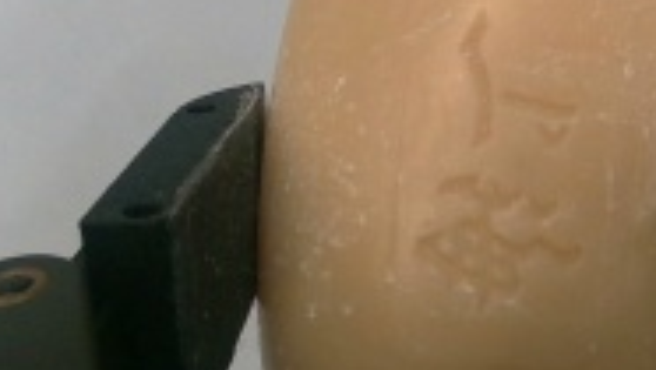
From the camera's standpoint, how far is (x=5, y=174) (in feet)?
0.652

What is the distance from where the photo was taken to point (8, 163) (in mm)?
199

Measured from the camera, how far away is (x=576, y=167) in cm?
7.5

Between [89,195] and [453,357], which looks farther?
[89,195]

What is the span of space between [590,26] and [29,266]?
6.1 centimetres

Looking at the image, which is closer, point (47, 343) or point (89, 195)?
point (47, 343)

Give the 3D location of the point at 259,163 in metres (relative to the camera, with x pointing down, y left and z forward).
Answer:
(-0.003, 0.008, 0.097)

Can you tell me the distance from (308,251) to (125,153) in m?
0.121

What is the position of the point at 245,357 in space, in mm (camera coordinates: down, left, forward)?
(40, 18, 182)

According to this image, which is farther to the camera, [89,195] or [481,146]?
[89,195]

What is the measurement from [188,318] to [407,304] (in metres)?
0.021

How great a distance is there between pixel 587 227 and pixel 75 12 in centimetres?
16.1

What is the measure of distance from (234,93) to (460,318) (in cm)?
4.4

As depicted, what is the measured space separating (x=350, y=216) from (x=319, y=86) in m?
0.015

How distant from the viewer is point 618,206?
7.6 centimetres

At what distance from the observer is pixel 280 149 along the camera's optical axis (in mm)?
88

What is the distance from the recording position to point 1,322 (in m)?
0.071

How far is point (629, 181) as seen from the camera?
0.076 metres

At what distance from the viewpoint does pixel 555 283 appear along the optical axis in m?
0.075

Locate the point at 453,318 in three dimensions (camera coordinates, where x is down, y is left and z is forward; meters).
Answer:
(0.013, -0.013, 0.076)

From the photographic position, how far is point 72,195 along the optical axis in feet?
0.640
